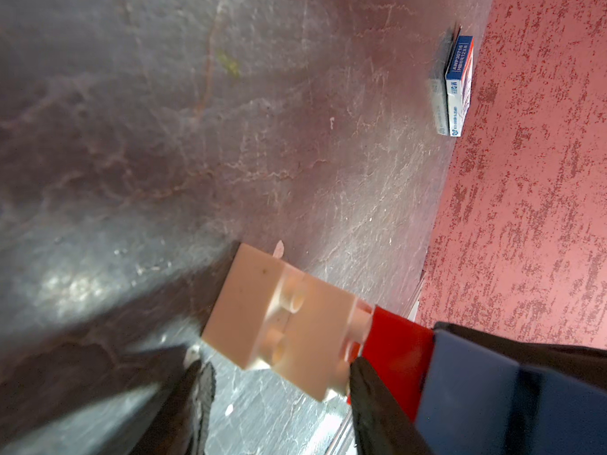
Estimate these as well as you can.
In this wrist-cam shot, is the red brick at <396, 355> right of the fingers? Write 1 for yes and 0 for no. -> 1
